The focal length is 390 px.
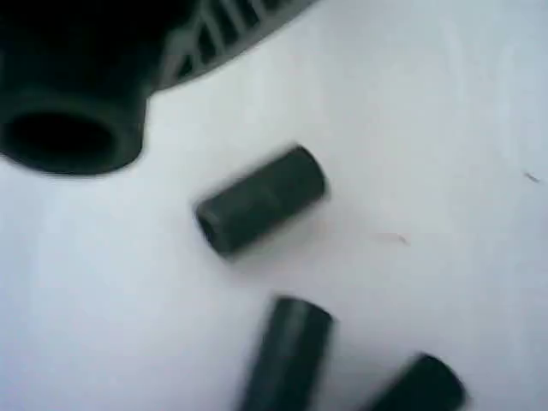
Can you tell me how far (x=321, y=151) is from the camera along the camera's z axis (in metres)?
0.242

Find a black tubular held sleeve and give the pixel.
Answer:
(69, 128)
